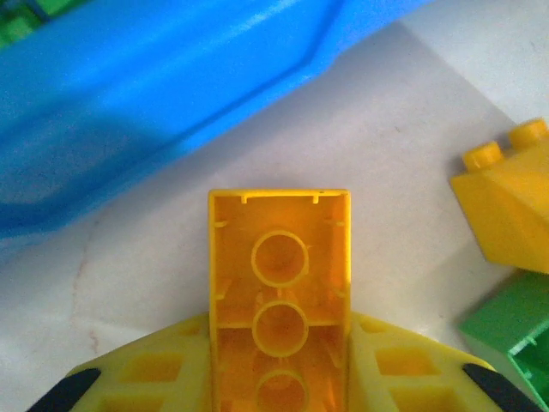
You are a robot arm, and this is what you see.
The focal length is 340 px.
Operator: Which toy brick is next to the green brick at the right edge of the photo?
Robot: A yellow brick with a sloped side and studs is next to the green brick.
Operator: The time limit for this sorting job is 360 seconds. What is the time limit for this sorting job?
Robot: The time limit is 360 seconds.
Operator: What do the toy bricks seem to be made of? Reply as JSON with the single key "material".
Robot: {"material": "plastic"}
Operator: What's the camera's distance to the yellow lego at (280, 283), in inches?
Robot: Roughly 3.0in.
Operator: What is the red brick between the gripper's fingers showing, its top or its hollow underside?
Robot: The brick between the fingers is yellow, not red, and its hollow underside is showing.
